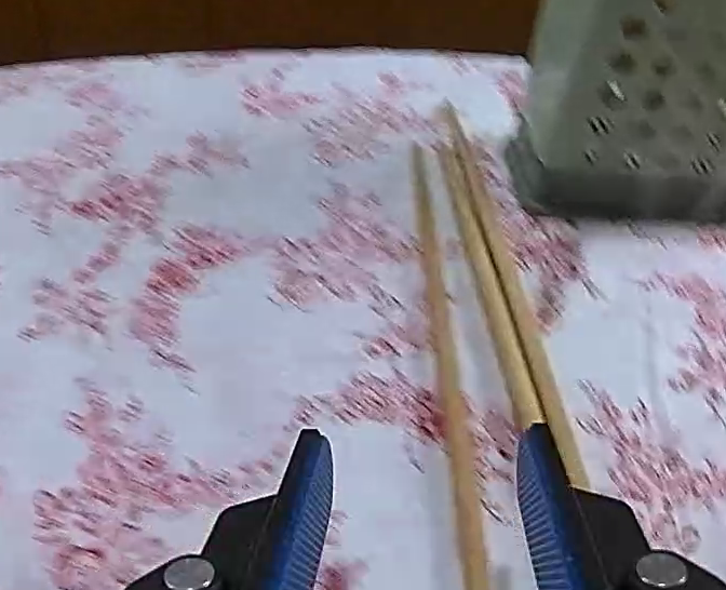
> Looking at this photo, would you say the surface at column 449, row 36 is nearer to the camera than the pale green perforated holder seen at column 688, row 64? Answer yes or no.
No
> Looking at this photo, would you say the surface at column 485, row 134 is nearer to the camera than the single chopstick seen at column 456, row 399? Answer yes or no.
No
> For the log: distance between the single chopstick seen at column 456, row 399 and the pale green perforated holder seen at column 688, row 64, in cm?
The distance is about 15.0cm.
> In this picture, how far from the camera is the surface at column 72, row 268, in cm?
Estimated at 23.1cm.
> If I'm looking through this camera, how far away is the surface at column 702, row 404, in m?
It's 0.204m away.
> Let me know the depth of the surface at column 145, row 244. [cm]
It's about 24.2cm away.
